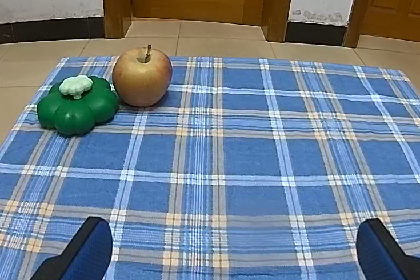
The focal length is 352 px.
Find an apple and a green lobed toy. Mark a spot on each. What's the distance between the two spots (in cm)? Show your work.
Apple: at (143, 77), depth ~ 36.9 cm
Green lobed toy: at (77, 104), depth ~ 35.0 cm
Difference across the image ~ 7.6 cm
Depth difference = 36.9 - 35.0 = 1.9 cm
Distance = sqrt(difference across the image**2 + depth difference**2) = sqrt(7.6**2 + 1.9**2) = 7.8 cm
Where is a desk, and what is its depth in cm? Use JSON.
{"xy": [241, 183], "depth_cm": 32.0}
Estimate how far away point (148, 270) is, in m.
0.240
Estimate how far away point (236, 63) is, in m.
0.503
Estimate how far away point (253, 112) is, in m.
0.408
